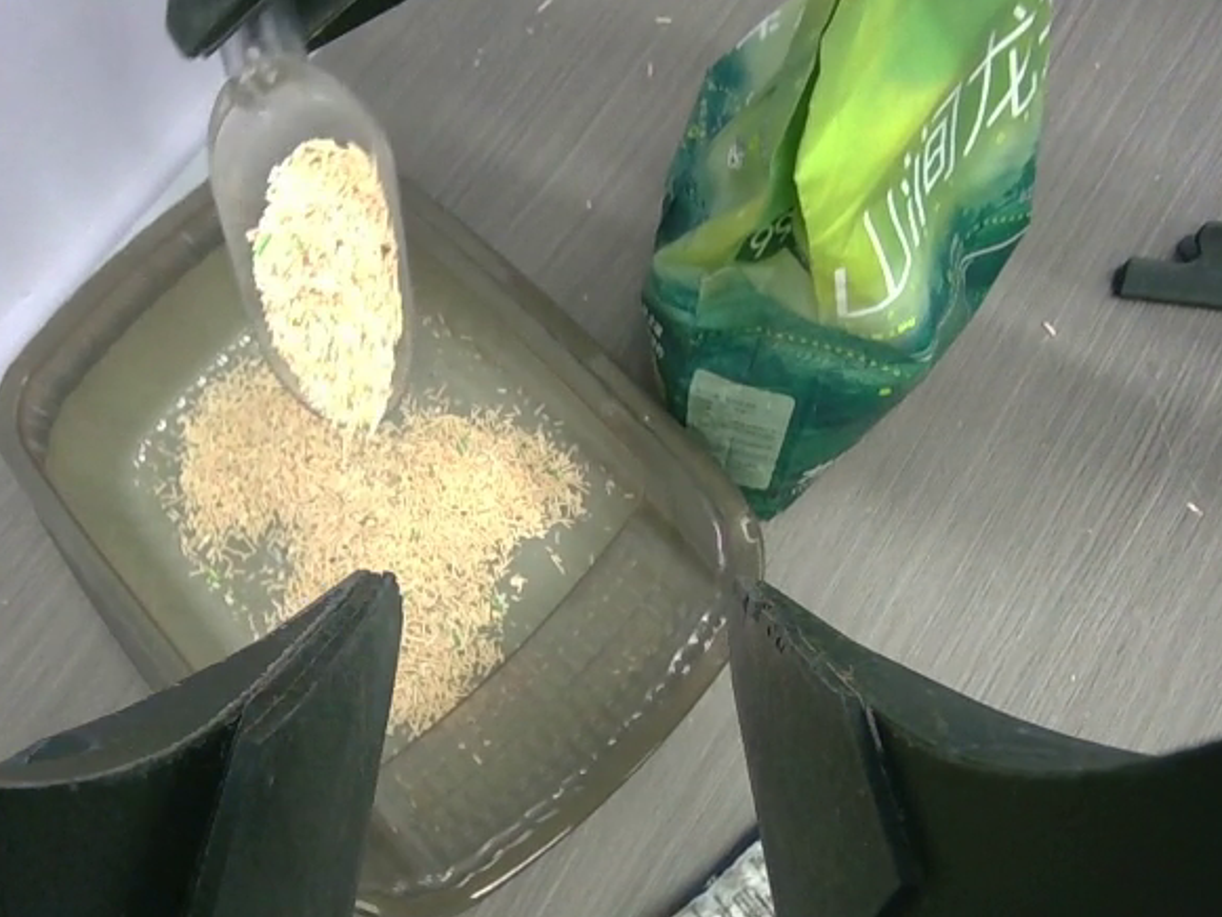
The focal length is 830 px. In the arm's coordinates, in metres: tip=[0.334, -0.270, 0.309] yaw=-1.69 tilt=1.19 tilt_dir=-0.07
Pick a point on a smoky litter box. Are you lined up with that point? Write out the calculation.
Smoky litter box: pixel (600, 642)
Going straight down, the gripper lands at: (631, 686)
Gap right in the picture ~ -0.013 m
Gap up in the picture ~ 0.019 m
Picture right, in the arm's axes = (cos(yaw), sin(yaw)) = (cos(-1.69), sin(-1.69)) = (-0.119, -0.993)
Picture up, in the arm's axes = (-sin(yaw), cos(yaw)) = (0.993, -0.119)
Move = gap right * picture right + gap up * picture up = -0.013 * (-0.119, -0.993) + 0.019 * (0.993, -0.119) = (0.020, 0.011) m
Target = tip + move = (0.334, -0.270) + (0.020, 0.011) = (0.354, -0.259) m
Distance to move = sqrt(0.020**2 + 0.011**2) = 0.023 m
Lined up (within 0.02 m)? 0.023 >= 0.02, so no
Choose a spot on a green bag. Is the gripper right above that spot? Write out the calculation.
Green bag: pixel (846, 202)
Going straight down, the gripper lands at: (631, 686)
Gap right in the picture ~ 0.076 m
Gap up in the picture ~ 0.126 m
Picture right, in the arm's axes = (cos(yaw), sin(yaw)) = (cos(-1.69), sin(-1.69)) = (-0.119, -0.993)
Picture up, in the arm's axes = (-sin(yaw), cos(yaw)) = (0.993, -0.119)
Move = gap right * picture right + gap up * picture up = 0.076 * (-0.119, -0.993) + 0.126 * (0.993, -0.119) = (0.116, -0.090) m
Target = tip + move = (0.334, -0.270) + (0.116, -0.090) = (0.450, -0.360) m
Distance to move = sqrt(0.116**2 + (-0.090)**2) = 0.147 m
Lined up (within 0.02 m)? 0.147 >= 0.02, so no
